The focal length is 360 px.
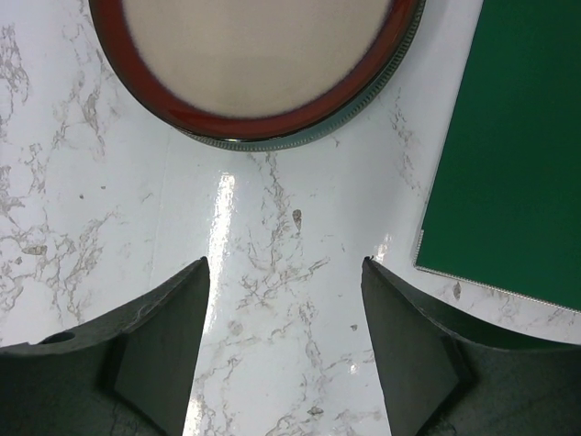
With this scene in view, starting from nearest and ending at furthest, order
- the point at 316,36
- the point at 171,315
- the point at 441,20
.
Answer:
the point at 171,315 < the point at 316,36 < the point at 441,20

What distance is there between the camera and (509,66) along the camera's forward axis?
0.225 m

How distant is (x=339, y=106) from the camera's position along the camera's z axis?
0.205m

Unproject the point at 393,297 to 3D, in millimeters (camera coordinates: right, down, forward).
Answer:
(30, 23, 104)

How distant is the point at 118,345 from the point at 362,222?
0.213 meters

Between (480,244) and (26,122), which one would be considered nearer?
(480,244)

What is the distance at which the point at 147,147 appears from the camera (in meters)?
0.284

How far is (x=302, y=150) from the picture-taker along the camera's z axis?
264mm

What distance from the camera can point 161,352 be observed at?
93mm

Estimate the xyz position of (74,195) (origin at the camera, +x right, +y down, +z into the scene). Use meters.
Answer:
(-0.183, -0.019, 0.301)

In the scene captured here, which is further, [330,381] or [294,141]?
[330,381]

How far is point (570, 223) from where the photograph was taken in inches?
8.62

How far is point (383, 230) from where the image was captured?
0.263 m

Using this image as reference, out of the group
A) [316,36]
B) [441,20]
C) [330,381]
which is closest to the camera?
[316,36]

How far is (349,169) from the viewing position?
0.260m

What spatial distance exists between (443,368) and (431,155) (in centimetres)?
20.4

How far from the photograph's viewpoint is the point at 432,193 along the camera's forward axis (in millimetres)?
248

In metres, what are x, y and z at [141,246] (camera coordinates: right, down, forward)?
(-0.124, 0.024, 0.298)

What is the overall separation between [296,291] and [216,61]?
0.567 ft

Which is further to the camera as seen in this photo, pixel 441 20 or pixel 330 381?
pixel 330 381

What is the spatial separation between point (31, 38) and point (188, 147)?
15.8 cm

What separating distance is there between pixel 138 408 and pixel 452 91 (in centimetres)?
25.1

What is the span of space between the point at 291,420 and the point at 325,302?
110 millimetres
